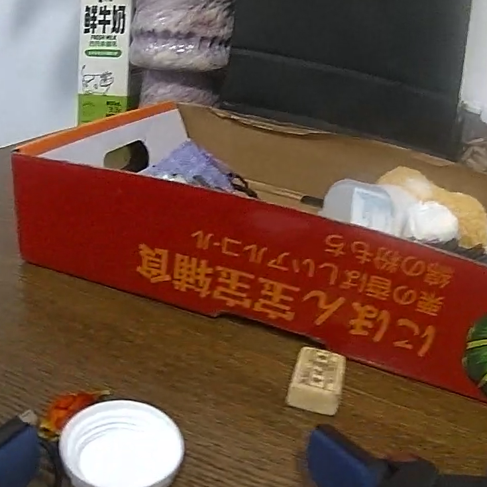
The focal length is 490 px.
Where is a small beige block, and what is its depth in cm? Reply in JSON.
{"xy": [316, 383], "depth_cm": 20.4}
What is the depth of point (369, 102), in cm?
44.8
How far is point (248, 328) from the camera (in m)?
0.257
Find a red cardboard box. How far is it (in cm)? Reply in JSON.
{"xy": [419, 311], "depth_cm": 20.7}
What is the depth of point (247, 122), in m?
0.419
